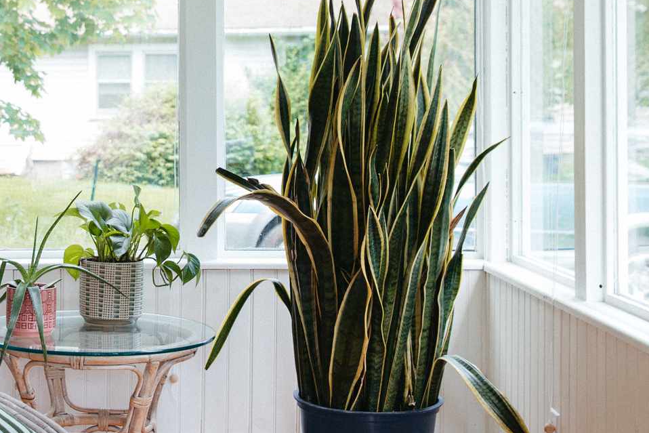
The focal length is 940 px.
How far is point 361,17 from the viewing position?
2568mm

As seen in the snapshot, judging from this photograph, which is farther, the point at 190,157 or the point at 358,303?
the point at 190,157

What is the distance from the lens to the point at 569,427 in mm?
2382

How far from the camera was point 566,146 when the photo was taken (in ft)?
8.56

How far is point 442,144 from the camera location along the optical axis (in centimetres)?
255

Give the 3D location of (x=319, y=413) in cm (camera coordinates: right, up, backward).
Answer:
(-1, -54, -259)

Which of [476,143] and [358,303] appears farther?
[476,143]

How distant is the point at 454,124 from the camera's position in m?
2.60

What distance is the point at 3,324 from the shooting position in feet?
9.27

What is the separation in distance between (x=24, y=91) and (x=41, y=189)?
345 mm

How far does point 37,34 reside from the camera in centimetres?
335

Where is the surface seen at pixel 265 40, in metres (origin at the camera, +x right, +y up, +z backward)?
(-0.21, 0.62, -3.36)

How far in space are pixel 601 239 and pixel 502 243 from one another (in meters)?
0.85

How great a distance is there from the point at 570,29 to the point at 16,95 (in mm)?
1926

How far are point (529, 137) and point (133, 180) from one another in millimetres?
1384

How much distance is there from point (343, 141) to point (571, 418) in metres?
0.93

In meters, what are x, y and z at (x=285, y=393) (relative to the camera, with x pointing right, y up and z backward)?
(-0.13, -0.61, -3.26)

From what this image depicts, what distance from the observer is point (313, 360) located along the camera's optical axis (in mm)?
2643

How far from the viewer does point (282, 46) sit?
11.0 ft

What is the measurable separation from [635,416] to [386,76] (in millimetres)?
1118
